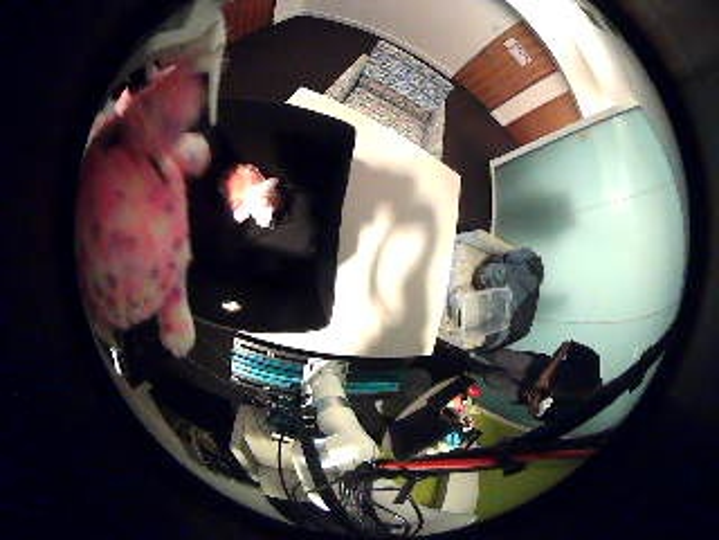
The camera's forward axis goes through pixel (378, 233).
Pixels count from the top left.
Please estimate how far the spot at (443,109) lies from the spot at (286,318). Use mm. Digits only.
1567

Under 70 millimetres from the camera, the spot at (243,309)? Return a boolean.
False

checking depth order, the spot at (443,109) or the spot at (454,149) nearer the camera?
spot at (443,109)

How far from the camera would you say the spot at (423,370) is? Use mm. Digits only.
1327

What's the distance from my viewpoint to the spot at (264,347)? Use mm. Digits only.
360

